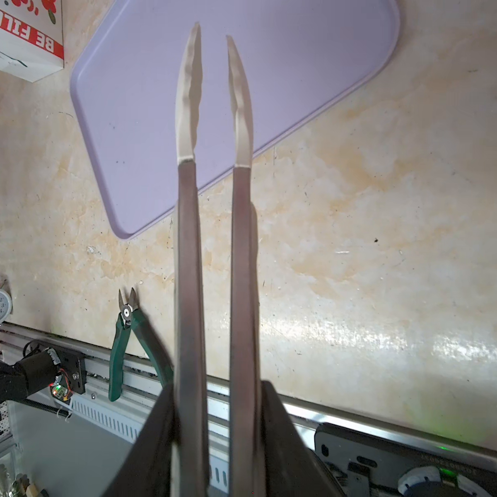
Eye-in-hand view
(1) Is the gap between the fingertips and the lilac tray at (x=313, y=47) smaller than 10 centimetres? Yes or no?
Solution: no
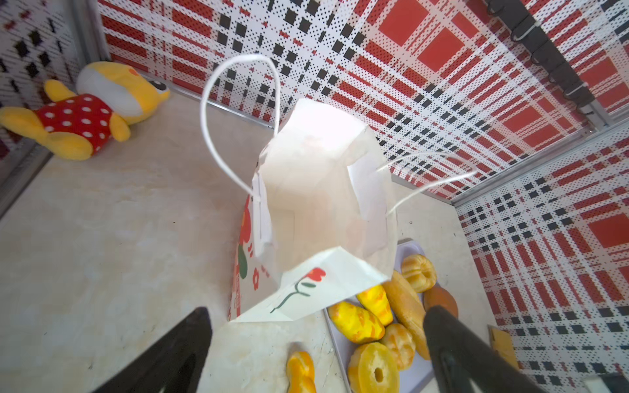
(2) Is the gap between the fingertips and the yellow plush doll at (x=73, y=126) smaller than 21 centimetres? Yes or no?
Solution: no
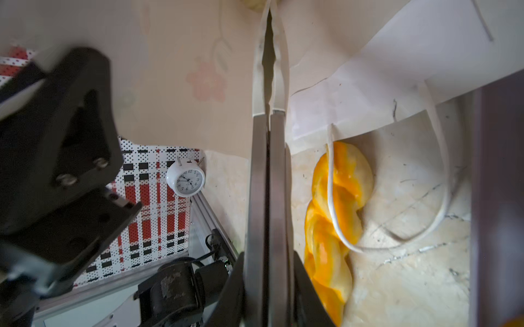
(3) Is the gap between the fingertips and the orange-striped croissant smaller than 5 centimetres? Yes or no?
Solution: no
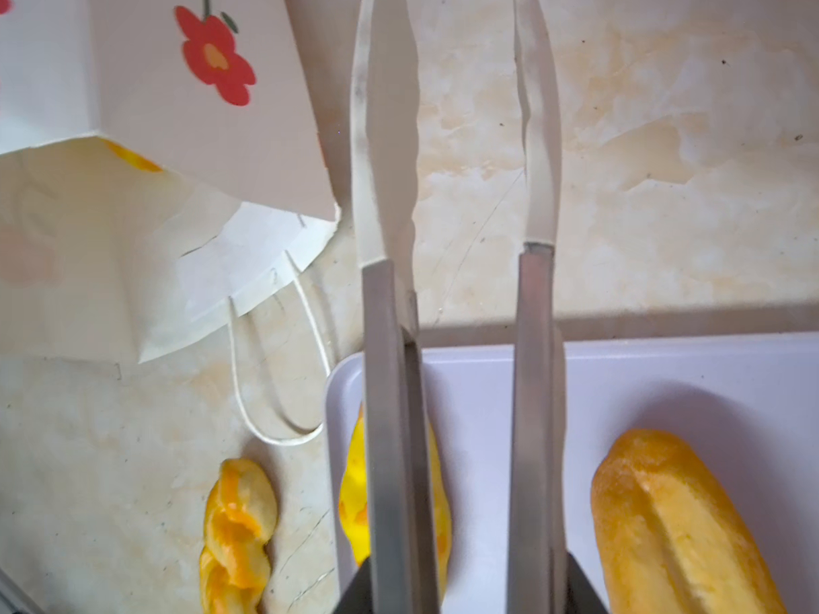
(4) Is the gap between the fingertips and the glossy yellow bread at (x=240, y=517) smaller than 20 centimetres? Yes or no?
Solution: no
